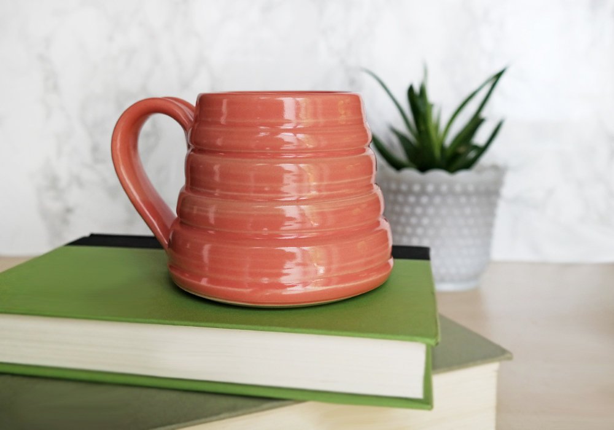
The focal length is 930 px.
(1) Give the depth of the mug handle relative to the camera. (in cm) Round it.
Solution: 46
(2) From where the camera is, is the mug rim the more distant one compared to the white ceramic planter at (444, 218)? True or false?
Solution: false
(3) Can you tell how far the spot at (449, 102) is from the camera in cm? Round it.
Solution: 69
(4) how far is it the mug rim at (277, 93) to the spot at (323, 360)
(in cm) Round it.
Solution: 12
